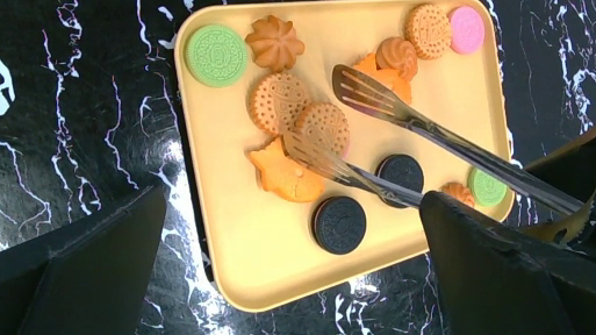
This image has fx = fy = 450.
> As the image shows it, is the yellow tray at (270, 264) left or right of the pink cookie at (468, 29)?
(A) left
(B) right
(A) left
> Which 3D move takes the round orange cookie at (280, 97) to the pink cookie at (468, 29), stated as camera left/right, up/down and forward/back distances?
(A) 7 in to the right; 3 in down; 3 in forward
(B) 7 in to the left; 3 in up; 3 in forward
(C) 7 in to the right; 3 in up; 3 in forward
(D) 7 in to the left; 3 in down; 3 in forward
(C) 7 in to the right; 3 in up; 3 in forward
> Looking at the gripper camera image, is the round orange cookie at (280, 97) narrower than 2.6 in?
(A) No
(B) Yes
(B) Yes
> If the robot picked up the round orange cookie at (280, 97) and carried it over to the yellow tray at (270, 264), would it move up or down in the image?
(A) up
(B) down
(B) down
